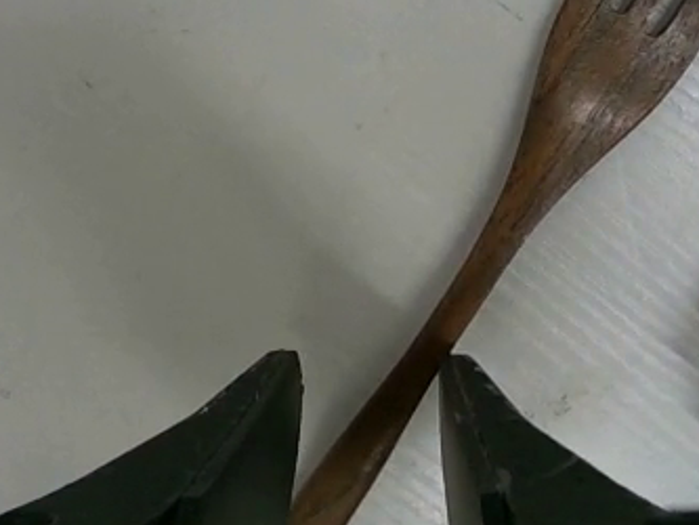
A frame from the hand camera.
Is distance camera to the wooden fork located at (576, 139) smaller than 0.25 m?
yes
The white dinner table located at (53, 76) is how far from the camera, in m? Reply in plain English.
The white dinner table located at (53, 76) lies at roughly 0.150 m from the camera.
